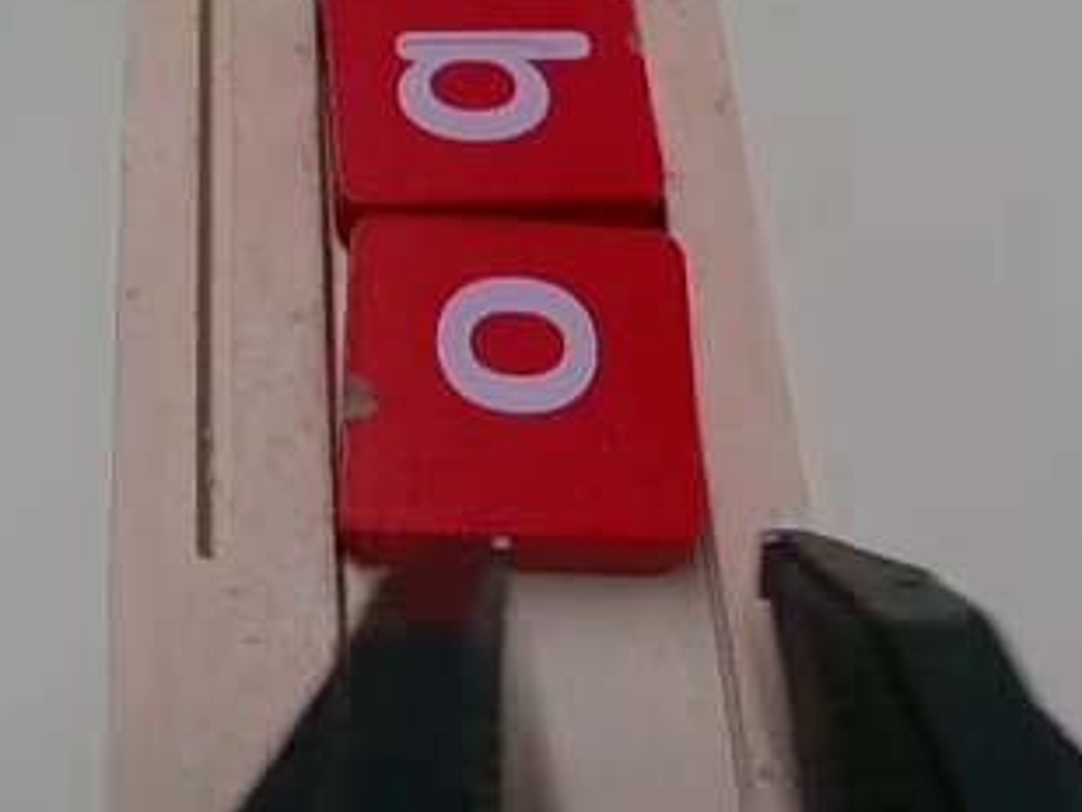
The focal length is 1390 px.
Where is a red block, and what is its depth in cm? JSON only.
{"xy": [523, 400], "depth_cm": 12.3}
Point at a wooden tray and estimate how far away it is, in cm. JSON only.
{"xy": [646, 694], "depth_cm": 11.4}
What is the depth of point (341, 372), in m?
0.125
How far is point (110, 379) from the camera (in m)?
0.131
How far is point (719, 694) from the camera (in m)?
0.114
